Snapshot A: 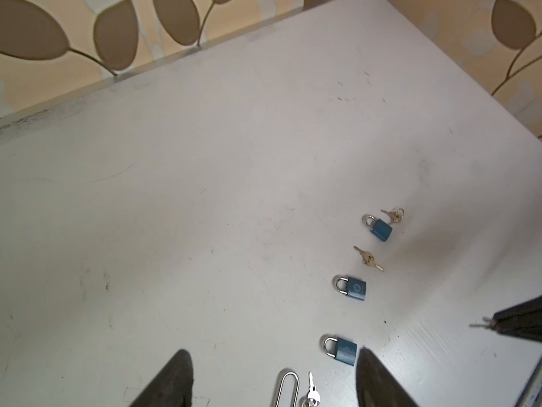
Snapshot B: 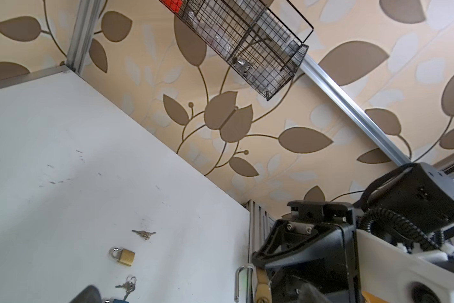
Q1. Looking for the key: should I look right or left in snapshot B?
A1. left

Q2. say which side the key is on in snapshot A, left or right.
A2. right

